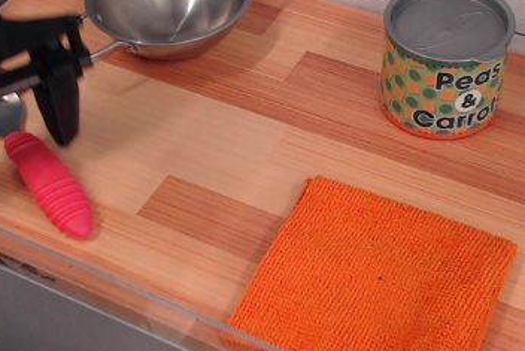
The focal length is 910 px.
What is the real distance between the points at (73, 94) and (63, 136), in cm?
2.6
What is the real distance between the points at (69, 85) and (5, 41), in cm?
4.1
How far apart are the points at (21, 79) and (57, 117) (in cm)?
2.6
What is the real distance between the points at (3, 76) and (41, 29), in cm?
3.0
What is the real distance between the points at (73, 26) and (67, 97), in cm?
3.7
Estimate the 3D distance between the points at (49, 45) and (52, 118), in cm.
4.1
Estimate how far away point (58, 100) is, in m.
0.451
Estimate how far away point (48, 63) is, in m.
0.442
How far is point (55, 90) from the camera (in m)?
0.446
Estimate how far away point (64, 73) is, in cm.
44.3
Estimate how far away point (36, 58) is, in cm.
45.2
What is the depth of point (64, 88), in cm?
44.8
